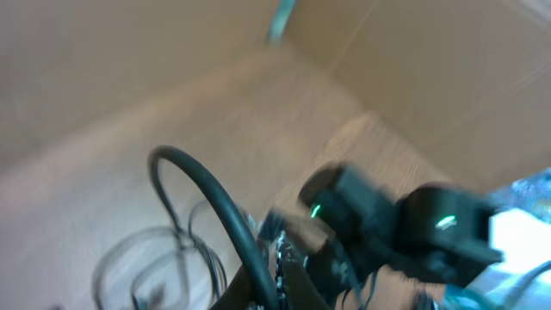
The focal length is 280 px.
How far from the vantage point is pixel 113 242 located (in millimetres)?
494

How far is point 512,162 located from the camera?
70.6cm

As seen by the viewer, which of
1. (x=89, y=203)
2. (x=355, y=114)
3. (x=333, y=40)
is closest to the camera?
(x=89, y=203)

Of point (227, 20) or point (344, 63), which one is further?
point (344, 63)

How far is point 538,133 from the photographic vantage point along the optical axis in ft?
2.09

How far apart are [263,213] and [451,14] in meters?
0.61

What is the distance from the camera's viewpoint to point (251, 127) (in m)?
0.76

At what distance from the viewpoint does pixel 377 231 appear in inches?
10.77

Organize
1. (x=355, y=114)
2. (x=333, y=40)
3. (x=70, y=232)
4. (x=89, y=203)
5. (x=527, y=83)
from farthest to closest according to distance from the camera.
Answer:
(x=355, y=114), (x=333, y=40), (x=527, y=83), (x=89, y=203), (x=70, y=232)

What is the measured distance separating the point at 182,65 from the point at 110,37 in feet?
0.71

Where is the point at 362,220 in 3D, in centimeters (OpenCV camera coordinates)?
(8.6, 6.4, 27.8)

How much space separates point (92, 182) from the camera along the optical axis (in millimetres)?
541

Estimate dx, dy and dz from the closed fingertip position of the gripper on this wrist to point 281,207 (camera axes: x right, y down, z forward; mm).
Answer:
(14, 88, 554)

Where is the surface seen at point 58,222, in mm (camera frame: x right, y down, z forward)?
(-381, 117, 483)

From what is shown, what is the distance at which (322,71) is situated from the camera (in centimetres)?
93.2

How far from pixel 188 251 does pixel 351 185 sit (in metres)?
0.37

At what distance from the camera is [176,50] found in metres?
0.63

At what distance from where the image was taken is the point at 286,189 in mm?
683

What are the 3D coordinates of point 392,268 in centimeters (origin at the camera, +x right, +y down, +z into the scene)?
(11.3, 11.0, 27.1)

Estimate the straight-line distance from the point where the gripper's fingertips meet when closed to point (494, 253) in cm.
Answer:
22.6

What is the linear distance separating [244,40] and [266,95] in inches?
6.87

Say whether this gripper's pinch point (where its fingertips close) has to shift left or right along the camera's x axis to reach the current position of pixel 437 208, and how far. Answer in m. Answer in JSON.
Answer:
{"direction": "right", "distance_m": 0.142}

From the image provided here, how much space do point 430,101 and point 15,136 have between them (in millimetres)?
906

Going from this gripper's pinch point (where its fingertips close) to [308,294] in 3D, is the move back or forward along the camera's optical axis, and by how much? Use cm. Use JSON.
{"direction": "back", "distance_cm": 3.6}

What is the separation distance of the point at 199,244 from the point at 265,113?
0.42 m

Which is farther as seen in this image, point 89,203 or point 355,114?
point 355,114

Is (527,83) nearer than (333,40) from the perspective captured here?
Yes
